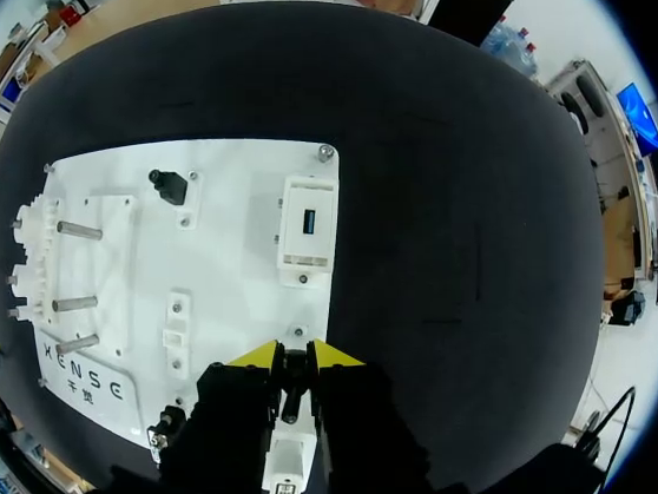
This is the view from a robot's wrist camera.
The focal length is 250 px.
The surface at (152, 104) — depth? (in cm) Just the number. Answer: 15.0
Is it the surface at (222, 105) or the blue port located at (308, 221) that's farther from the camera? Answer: surface at (222, 105)
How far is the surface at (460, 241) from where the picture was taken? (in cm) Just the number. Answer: 16.6
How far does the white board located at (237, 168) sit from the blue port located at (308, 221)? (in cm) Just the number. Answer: 6.4
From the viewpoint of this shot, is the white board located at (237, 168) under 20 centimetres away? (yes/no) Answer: yes
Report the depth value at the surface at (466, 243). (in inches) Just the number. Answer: 6.6
